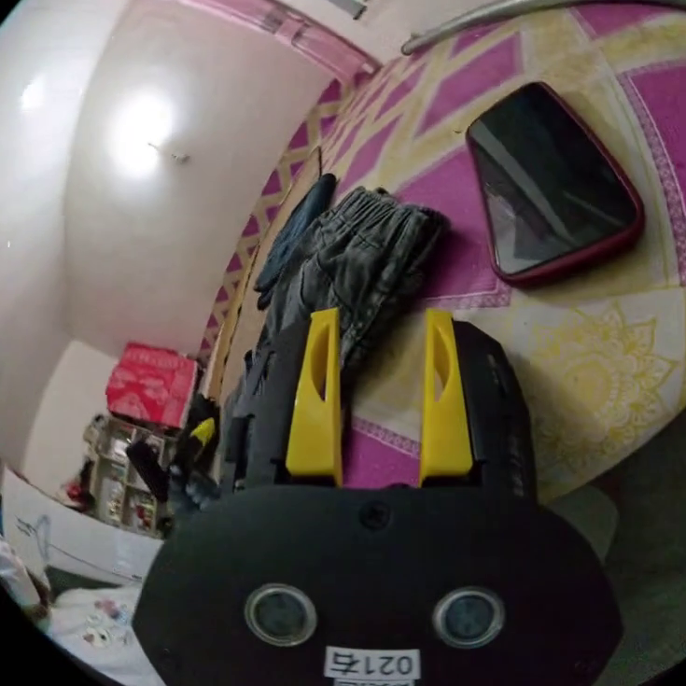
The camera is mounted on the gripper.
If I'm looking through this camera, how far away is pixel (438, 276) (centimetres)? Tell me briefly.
That's 19.6 centimeters.
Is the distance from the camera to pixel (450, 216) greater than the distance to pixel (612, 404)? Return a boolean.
true
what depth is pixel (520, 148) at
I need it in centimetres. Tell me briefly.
Depth: 12.7 centimeters.
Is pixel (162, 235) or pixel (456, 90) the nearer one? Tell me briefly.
Going with pixel (456, 90).
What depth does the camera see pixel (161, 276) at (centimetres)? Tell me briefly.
Around 238.1 centimeters.
